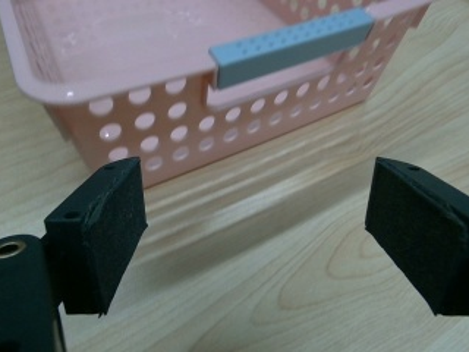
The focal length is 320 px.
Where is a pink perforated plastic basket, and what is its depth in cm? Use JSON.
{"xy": [115, 62], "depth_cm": 24.2}
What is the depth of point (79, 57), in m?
0.243
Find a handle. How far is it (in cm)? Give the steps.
Location: (249, 57)
Opposite edges: (287, 26), (297, 63)
Apparent size = sqrt((297 - 287)^2 + (63 - 26)^2) = 38 px
True size: about 1.5 cm
Distance from the camera = focal length * true size / apparent size = 320 * 1.5 / 38 = 12.6 cm
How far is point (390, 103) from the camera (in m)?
0.233
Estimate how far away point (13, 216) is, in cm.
16.7
